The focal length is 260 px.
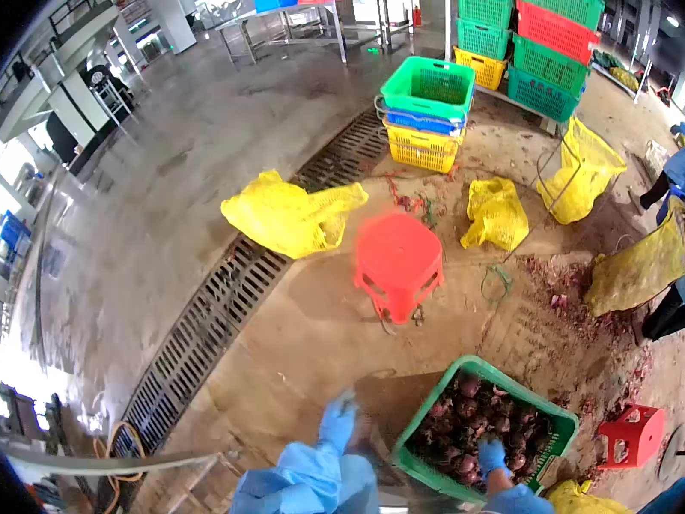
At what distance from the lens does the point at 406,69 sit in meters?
1.236

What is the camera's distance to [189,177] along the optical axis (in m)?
1.671

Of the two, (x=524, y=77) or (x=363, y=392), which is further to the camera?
(x=524, y=77)

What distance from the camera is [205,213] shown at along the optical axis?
1.514 m

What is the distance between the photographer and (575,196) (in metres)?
0.755

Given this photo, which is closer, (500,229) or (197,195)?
(500,229)

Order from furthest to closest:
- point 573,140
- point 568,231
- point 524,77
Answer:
point 524,77
point 568,231
point 573,140

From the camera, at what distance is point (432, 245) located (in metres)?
0.840

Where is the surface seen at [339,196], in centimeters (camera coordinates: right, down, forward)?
(-1.4, -24.2, 104.3)

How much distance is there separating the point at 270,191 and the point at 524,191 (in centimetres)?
128.8

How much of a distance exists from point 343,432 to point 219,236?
1298 mm

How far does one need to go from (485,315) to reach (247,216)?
113.0 cm

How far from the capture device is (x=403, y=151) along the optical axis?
1.290 meters

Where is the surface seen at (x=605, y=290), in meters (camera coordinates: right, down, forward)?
(1.176, 0.151, 0.722)

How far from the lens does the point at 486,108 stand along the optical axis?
1.517m

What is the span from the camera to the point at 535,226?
1043 millimetres

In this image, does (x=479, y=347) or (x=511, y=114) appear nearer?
(x=479, y=347)

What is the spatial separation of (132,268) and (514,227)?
7.638 feet

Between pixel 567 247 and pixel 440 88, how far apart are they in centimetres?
114.4

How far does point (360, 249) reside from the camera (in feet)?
3.070

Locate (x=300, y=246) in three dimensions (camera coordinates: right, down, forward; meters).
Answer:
(-0.184, -0.044, 1.143)

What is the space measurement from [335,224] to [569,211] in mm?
1157

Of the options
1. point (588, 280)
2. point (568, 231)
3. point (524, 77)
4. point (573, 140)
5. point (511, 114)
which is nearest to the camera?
point (573, 140)
